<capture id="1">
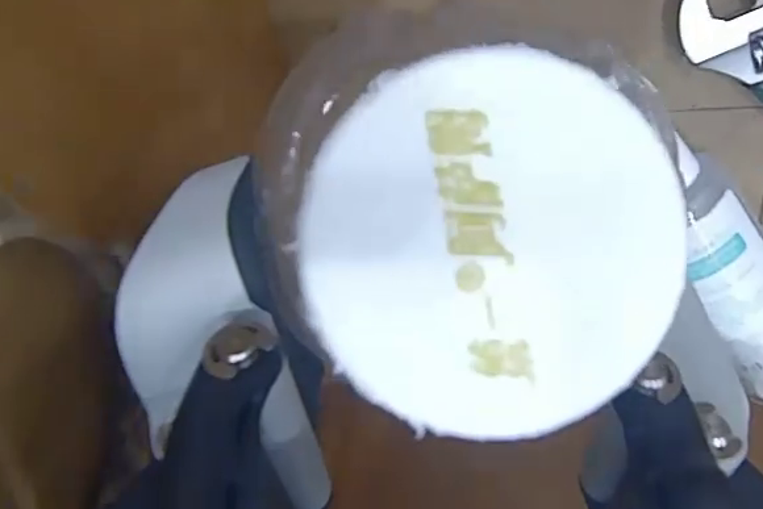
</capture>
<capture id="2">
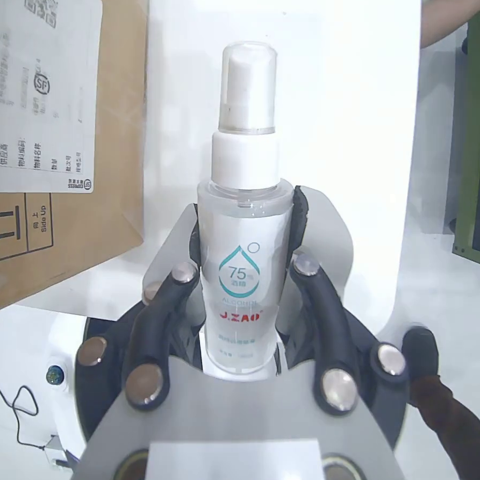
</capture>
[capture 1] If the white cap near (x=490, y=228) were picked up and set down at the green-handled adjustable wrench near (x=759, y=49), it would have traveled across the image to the right.
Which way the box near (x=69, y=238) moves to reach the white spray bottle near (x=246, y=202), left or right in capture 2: right.
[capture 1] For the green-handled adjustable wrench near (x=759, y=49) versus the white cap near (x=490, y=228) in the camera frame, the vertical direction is up.
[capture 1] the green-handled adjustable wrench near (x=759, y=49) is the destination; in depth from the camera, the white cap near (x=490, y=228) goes farther
